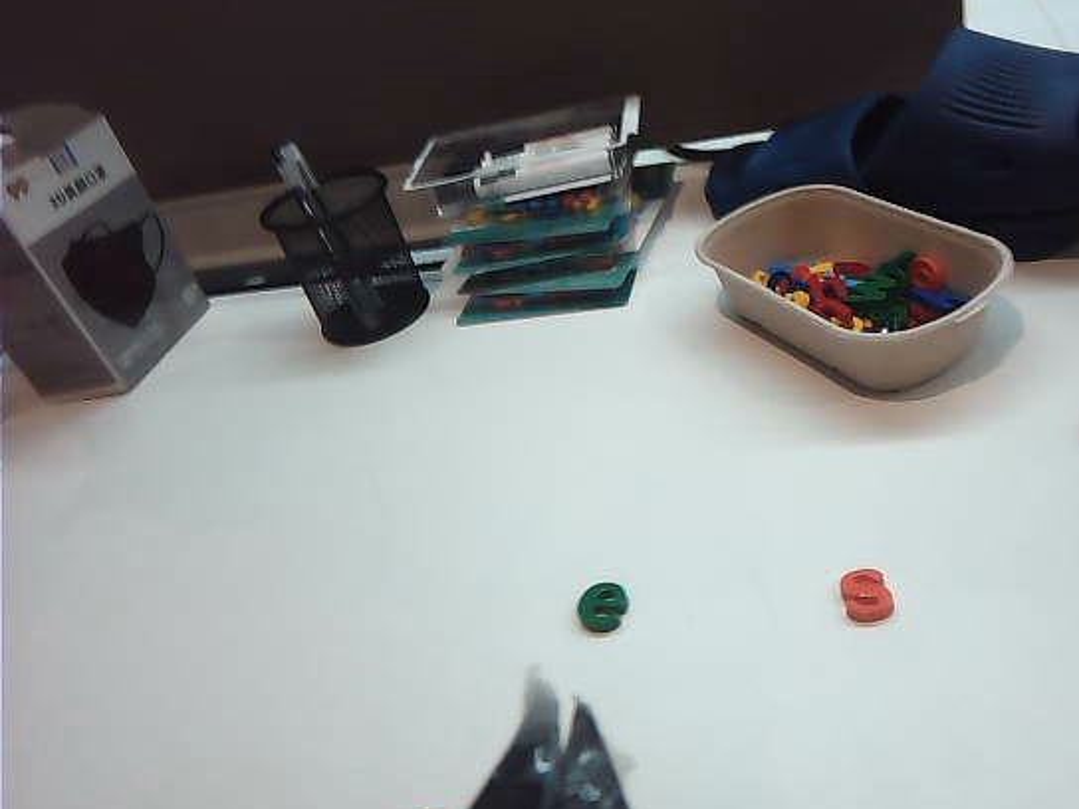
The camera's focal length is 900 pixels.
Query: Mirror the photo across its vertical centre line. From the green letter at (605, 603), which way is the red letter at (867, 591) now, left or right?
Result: Left.
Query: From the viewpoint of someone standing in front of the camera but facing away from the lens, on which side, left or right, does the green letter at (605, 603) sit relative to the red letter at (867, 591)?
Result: Left.
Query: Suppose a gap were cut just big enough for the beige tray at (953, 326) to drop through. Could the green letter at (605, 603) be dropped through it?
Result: Yes.
